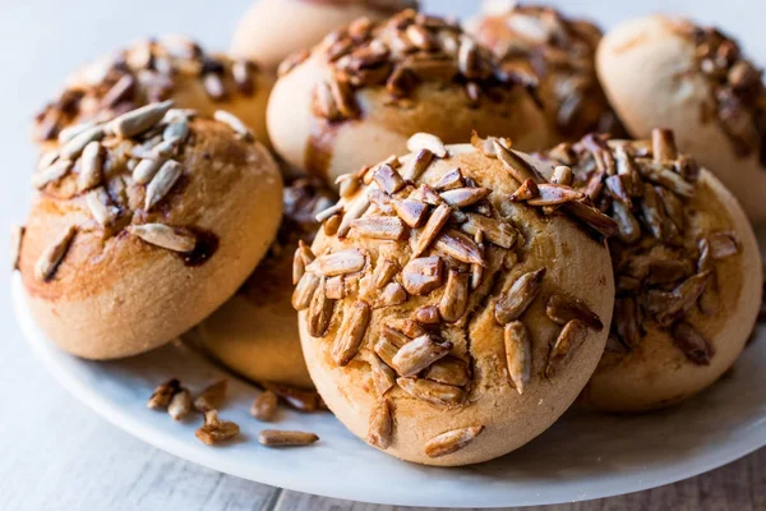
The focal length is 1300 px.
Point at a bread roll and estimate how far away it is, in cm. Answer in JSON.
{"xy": [455, 303], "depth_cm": 21.8}
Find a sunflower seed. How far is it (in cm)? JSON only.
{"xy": [518, 354], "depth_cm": 21.7}
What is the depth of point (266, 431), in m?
0.244
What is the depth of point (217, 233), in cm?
25.0
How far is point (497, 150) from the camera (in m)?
0.235
